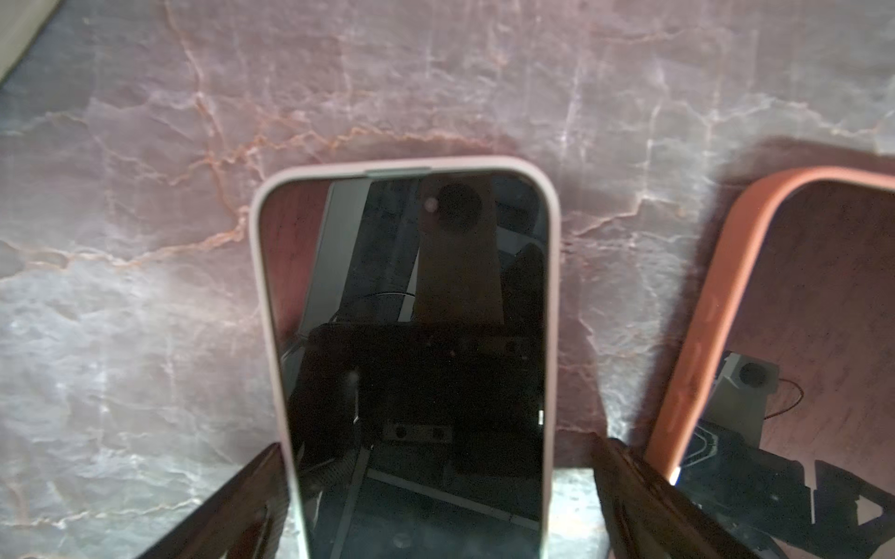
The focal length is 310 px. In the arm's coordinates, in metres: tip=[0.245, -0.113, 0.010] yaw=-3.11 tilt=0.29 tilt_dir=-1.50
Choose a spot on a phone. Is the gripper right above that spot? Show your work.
Phone: pixel (408, 255)
Going straight down, the gripper lands at: (444, 454)
Error right in the image: about -0.009 m
Error up in the image: about 0.058 m
Image right, in the arm's axes = (cos(yaw), sin(yaw)) = (cos(-3.11), sin(-3.11)) = (-1.000, -0.032)
Image up, in the arm's axes = (-sin(yaw), cos(yaw)) = (0.032, -1.000)
Move = error right * image right + error up * image up = -0.009 * (-1.000, -0.032) + 0.058 * (0.032, -1.000) = (0.011, -0.058) m
New position = tip + move = (0.245, -0.113) + (0.011, -0.058) = (0.256, -0.171) m
Distance to move = sqrt(0.011^2 + (-0.058)^2) = 0.059 m
Lined up (within 0.02 m)? 0.059 >= 0.02, so no
